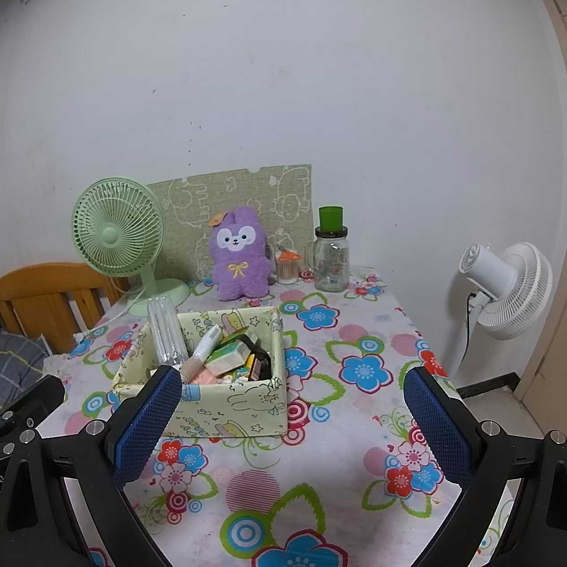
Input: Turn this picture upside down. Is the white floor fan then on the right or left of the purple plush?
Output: left
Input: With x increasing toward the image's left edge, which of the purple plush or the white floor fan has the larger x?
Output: the purple plush
